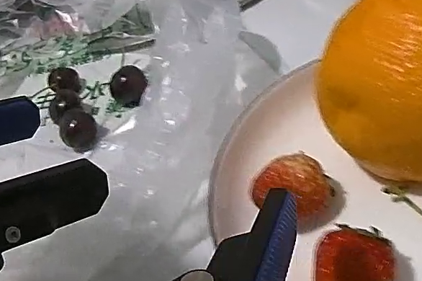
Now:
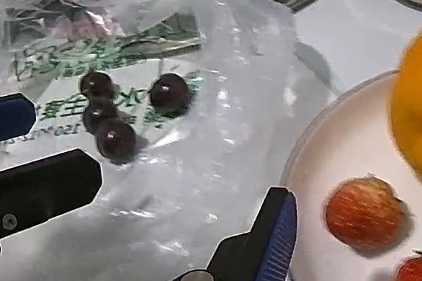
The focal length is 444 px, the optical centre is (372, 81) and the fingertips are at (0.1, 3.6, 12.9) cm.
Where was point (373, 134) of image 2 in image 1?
[308, 114]
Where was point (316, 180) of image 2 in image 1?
[251, 159]
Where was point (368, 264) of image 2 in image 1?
[298, 239]
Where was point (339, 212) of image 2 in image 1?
[265, 186]
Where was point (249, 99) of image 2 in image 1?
[190, 83]
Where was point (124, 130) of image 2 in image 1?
[85, 120]
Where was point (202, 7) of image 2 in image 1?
[156, 1]
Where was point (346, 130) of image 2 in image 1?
[284, 111]
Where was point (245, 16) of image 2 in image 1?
[195, 8]
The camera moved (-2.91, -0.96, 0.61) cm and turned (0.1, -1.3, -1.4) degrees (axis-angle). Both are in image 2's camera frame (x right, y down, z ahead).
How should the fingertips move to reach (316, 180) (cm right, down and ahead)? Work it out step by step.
Same point in image 1: (251, 159)
Lens distortion: small
With the camera's turn undone = (251, 159) rotated by (-0.1, 1.3, 1.4) degrees = (260, 156)
Disparity in x = 260 - 316 = -56 px
Pixels from centre = 260 - 372 = -112 px
Depth = (focal length * move right - pixels from centre * move ahead) / disparity = (444 * (-2.91) - (-112) * 0.61) / (-56) = (-1292.04 - (-68.32)) / (-56) = -1223.72 / (-56) = 21.9 cm
Right of the camera = (x - centre x) * depth / focal length = (316 - 372) * 21.9 / 444 = -2.8 cm
Down from the camera = (y - centre y) * depth / focal length = (180 - 81) * 21.9 / 444 = 4.9 cm
From the fingertips = (right, down, depth) - fingertips = (-2.8, 4.9, 21.9) - (0.1, 3.6, 12.9) = (-2.9, 1.3, 9.0) cm
Is that point where the fingertips would close? no
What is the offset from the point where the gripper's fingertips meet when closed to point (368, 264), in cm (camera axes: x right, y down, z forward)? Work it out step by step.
Same point in image 1: (298, 239)
Lens distortion: large, but it has little effect on this depth
With the camera's turn undone = (298, 239) rotated by (-0.1, 1.3, 1.4) degrees = (304, 238)
Disparity in x = 304 - 368 = -64 px
Pixels from centre = 304 - 372 = -68 px
Depth = (focal length * move right - pixels from centre * move ahead) / disparity = (444 * (-2.91) - (-68) * 0.61) / (-64) = (-1292.04 - (-41.48)) / (-64) = -1250.56 / (-64) = 19.5 cm
Right of the camera ~ -0.2 cm
Down from the camera ~ 8.6 cm
From the fingertips = (right, down, depth) - fingertips = (-0.2, 8.6, 19.5) - (0.1, 3.6, 12.9) = (-0.3, 5.0, 6.6) cm
Is that point where the fingertips would close? no
